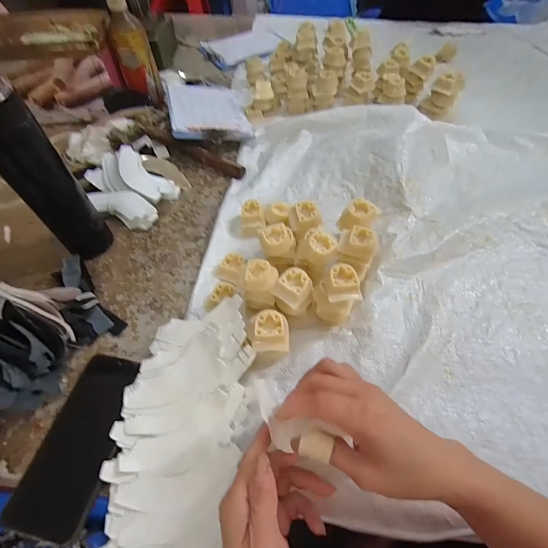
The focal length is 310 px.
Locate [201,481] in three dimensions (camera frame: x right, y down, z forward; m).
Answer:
(-0.068, 0.196, 0.295)

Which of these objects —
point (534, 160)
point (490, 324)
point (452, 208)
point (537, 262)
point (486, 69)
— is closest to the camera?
point (490, 324)

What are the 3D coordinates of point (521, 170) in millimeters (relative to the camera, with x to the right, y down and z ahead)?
(428, -178, 541)

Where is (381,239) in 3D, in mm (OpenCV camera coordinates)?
(159, -51, 460)

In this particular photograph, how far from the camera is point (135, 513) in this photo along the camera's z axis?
286 millimetres

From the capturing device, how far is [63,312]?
14.78 inches

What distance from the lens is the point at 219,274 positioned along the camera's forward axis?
0.432m

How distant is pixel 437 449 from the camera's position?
226mm

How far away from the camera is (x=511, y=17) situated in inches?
42.07

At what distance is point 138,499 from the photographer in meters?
0.290

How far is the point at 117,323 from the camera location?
0.399 m

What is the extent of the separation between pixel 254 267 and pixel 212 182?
249 mm

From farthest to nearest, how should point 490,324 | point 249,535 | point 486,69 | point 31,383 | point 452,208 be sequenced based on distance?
point 486,69
point 452,208
point 490,324
point 31,383
point 249,535

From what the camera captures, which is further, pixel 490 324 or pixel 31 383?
pixel 490 324

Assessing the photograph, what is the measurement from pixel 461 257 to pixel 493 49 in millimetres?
701

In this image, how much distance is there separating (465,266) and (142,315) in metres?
0.445

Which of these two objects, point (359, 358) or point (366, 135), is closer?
point (359, 358)

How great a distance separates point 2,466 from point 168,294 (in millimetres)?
238

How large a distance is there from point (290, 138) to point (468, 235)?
1.114 feet

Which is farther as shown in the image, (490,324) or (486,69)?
(486,69)

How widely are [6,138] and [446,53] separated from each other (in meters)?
0.933

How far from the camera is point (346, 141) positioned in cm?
54.2

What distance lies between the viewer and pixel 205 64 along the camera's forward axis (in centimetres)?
79.1
